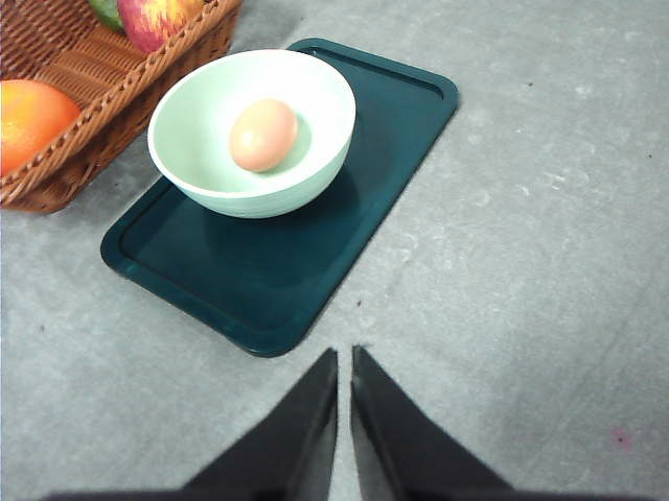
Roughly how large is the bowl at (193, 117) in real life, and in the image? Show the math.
Physical span ≈ 12.9 cm
Edges: (154, 109), (346, 152)
Apparent span = √((346 - 154)² + (152 - 109)²) = 197 px
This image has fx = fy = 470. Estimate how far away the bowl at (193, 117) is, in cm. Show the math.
Depth = focal length × physical span / apparent span = 470 × 12.9 / 197 = 30.8 cm
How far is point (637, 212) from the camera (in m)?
0.32
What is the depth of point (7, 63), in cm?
42.2
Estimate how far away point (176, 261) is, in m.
0.32
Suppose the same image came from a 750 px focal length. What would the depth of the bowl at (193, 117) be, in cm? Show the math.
Depth = focal length × physical span / apparent span = 750 × 12.9 / 197 = 49.1 cm
